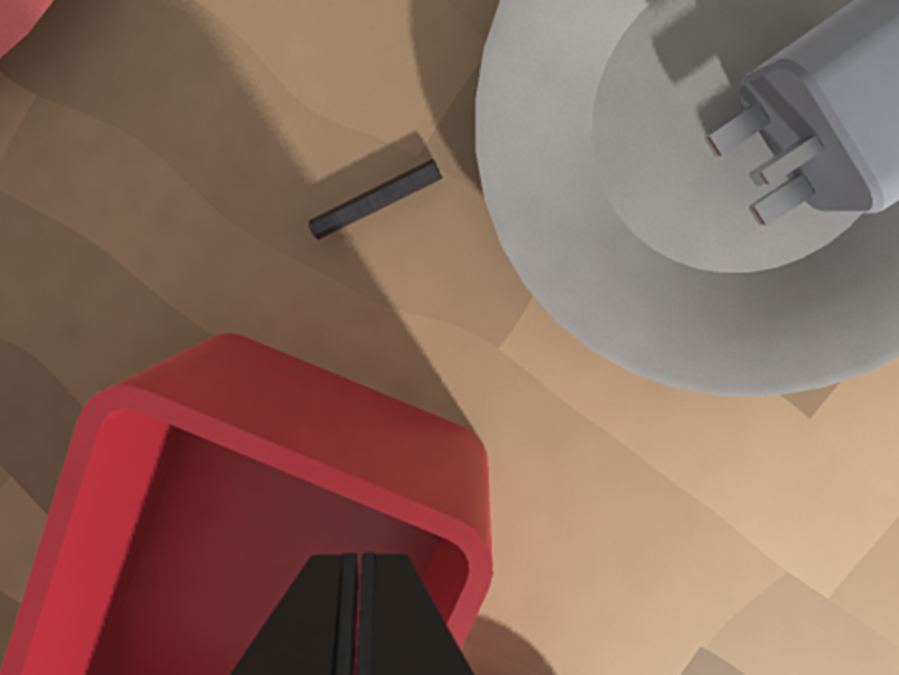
How far in front of the tool tip does the plate at (x=656, y=197) sit along the tool axis, ignoring sideways offset, in centimeters? Digits only.
Answer:
11.6
Lateral offset direction of the charger relative to the TCP: left or right?
Answer:
right
Tell me the sideways offset of the plate at (x=656, y=197) relative to the end effector. Answer in centimeters. Digits only. Positive means right.
Answer:
8.1
Horizontal alignment with the bin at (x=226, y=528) requires moving which way, left or right?
Answer:
left
Depth reading at the bin, in centimeters? Digits only.
Answer:
24.5
hmm, the spot at (x=449, y=550)... left of my hand or right?
Answer:
right
What's the sideways correction so the jaws line up with the spot at (x=222, y=658), in centimeters? Digits only. Use signs: + is right.
Answer:
-5.5
Please find the distance between the driver bit and the gripper's fingertips. Answer in centimeters. Digits only.
Answer:
12.3
